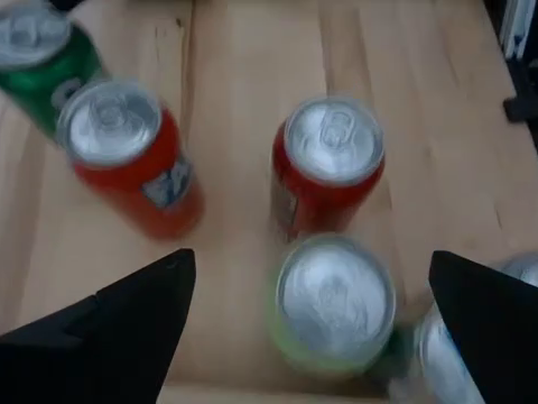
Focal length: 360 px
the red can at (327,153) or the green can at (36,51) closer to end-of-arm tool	the red can
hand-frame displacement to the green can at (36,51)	left 6.1 inches, up 2.7 inches, forward 5.2 inches
